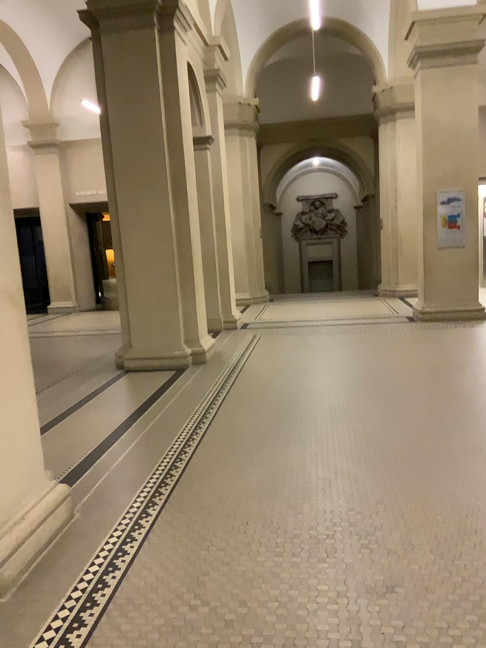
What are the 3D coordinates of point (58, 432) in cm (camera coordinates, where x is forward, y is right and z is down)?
(431, -147, 93)

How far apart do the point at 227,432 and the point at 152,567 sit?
1.71 meters

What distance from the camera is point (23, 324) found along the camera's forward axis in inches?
108

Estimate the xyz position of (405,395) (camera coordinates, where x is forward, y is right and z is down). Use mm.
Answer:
(4734, 1432, 685)

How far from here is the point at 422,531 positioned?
2.60 metres

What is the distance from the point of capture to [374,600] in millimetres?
2152

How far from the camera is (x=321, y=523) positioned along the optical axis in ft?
8.95

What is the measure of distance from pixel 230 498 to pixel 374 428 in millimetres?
1440

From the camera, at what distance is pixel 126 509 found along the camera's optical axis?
3018 millimetres

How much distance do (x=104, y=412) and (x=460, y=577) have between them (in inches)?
130

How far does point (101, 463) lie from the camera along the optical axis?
3.65 m

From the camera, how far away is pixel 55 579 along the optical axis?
2406 mm

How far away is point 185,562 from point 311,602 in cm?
63

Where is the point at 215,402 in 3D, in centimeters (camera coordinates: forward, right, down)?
(485, -24, 77)

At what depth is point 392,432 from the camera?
12.8 ft

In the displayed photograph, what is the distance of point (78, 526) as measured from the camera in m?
2.87

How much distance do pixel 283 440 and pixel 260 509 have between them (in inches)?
39.6
